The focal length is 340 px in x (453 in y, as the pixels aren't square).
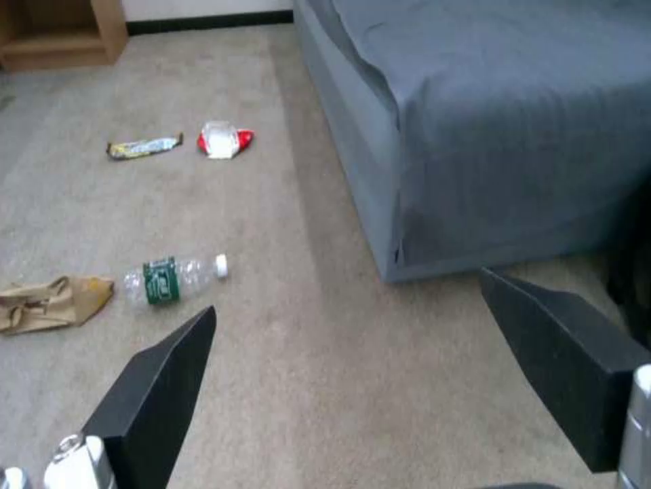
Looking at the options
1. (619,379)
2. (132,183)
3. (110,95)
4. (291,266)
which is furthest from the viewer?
(110,95)

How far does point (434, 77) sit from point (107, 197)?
2.584ft

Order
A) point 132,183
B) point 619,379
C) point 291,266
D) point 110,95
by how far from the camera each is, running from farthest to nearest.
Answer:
point 110,95
point 132,183
point 291,266
point 619,379

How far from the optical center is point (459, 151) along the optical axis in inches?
17.56

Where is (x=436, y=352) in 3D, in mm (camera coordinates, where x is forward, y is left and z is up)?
(562, -188, -143)

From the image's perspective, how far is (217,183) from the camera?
0.860 metres

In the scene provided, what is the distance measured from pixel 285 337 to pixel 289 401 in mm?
93

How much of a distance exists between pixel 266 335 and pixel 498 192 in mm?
411

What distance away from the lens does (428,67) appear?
0.472 m

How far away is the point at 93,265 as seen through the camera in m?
0.681

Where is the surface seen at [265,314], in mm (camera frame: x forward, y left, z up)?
(610, 108, -101)

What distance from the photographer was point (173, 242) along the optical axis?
28.51 inches

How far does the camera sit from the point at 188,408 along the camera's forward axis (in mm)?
101

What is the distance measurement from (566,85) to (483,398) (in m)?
0.360

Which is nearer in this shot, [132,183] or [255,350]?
[255,350]

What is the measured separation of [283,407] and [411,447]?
0.625 feet

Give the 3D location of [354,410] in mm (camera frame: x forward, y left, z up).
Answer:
(502, -45, -193)

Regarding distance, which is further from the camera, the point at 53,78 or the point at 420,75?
the point at 53,78

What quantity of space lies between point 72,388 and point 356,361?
1.475 feet

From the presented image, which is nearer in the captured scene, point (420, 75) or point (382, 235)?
point (420, 75)

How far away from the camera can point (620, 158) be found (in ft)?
1.678

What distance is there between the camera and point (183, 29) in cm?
164.0

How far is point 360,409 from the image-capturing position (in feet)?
1.654
